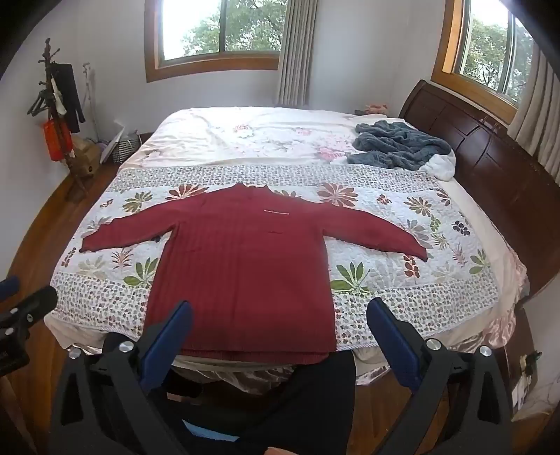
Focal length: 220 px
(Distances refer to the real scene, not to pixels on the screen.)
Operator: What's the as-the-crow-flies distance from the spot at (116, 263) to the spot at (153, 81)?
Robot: 208 centimetres
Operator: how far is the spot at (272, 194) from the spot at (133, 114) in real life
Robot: 220 centimetres
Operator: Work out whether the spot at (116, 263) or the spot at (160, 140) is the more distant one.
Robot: the spot at (160, 140)
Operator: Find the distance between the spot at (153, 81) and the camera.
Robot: 147 centimetres
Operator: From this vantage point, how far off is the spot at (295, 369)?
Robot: 40 centimetres
